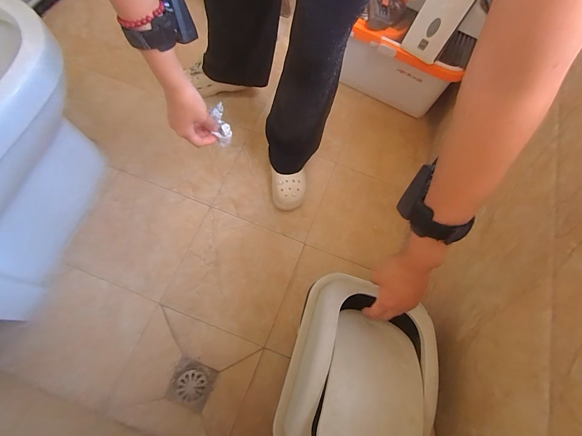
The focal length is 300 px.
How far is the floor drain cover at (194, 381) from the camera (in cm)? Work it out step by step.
Opposite edges: (201, 363), (182, 405)
True span ≈ 11.2 cm
Apparent span = √((201 − 182)² + (405 − 363)²) = 46 px
Distance from the camera = focal length × true span ÷ apparent span = 300 × 11.2 ÷ 46 = 73.0 cm
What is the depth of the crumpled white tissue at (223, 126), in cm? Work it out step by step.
Opposite edges: (213, 106), (226, 145)
True span ≈ 7.1 cm
Apparent span = √((226 − 213)² + (145 − 106)²) = 41 px
Distance from the camera = focal length × true span ÷ apparent span = 300 × 7.1 ÷ 41 = 52.0 cm
